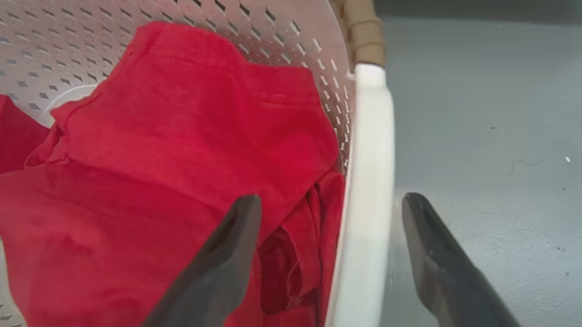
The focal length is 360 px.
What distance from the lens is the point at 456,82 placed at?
0.23 meters

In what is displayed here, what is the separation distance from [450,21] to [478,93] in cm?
5.4

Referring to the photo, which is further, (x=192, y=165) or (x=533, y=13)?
(x=533, y=13)

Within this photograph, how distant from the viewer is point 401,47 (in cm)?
25.0

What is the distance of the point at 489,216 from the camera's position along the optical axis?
8.27 inches

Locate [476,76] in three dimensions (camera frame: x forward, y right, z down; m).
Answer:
(0.230, 0.122, -0.058)

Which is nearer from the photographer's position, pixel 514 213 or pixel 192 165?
pixel 192 165

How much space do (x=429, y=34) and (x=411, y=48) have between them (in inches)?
0.61

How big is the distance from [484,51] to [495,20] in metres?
0.02

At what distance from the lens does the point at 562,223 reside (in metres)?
0.20

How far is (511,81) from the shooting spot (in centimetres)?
22.3

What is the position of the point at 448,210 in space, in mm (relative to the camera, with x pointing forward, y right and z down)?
(218, 100, 30)

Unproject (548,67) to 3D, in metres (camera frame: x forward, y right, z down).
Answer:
(0.218, 0.166, -0.064)

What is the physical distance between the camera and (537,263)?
0.20 meters

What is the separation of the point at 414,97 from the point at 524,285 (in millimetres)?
138

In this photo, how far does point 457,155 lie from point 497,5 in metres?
0.11

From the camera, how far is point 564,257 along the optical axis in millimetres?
192

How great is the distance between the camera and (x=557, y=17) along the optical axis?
0.728ft

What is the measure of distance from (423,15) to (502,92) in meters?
0.08

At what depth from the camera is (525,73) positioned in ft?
0.73
